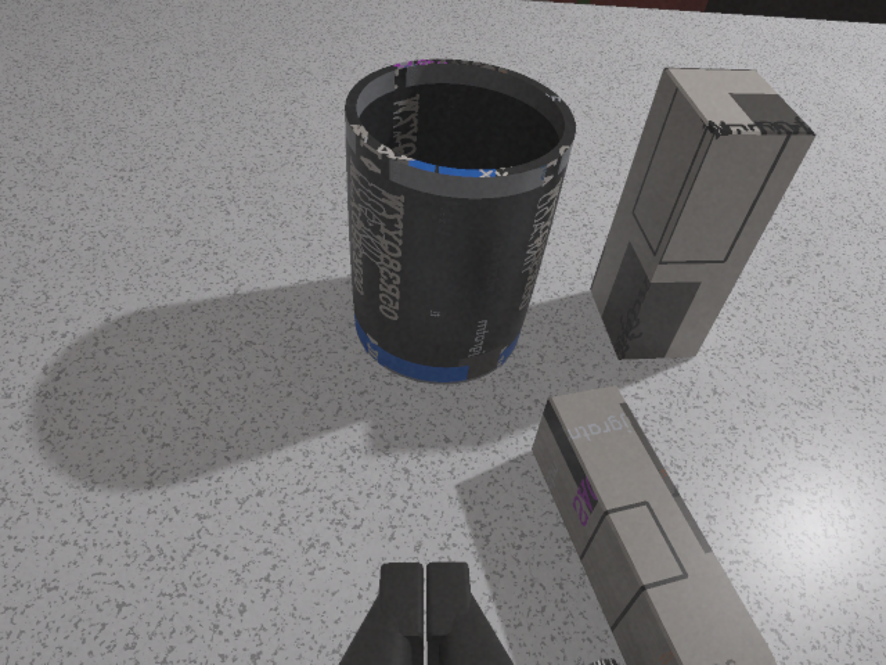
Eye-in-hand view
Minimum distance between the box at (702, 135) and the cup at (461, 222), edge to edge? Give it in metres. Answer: 0.036 metres
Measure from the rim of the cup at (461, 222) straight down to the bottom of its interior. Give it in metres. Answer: 0.093 metres
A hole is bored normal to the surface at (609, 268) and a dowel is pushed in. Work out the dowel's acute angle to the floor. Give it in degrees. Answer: 0 deg
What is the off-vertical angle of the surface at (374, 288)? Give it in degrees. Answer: 2 deg
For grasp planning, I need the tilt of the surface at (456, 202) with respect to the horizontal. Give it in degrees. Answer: 90 deg
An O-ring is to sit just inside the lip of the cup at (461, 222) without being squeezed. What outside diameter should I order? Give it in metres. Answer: 0.068 metres
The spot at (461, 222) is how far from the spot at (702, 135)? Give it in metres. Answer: 0.081 metres
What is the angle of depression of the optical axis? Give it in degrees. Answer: 46 deg
